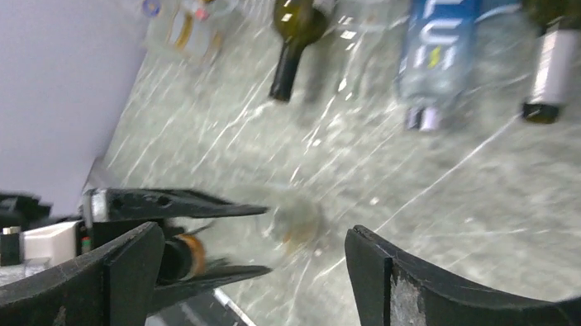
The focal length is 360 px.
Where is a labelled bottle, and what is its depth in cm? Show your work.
Pixel: (445, 11)
Edges: (402, 52), (471, 65)
Size in the image = √((471 − 402)² + (65 − 52)²) = 70 px
Physical size ≈ 6.1 cm
Distance from the camera = focal length × physical size / size in the image = 360 × 6.1 / 70 = 31.4 cm
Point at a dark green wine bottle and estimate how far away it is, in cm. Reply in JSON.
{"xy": [561, 11], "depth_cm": 28.1}
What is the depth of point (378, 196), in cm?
40.8
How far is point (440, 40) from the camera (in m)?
0.322
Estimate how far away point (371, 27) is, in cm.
44.8
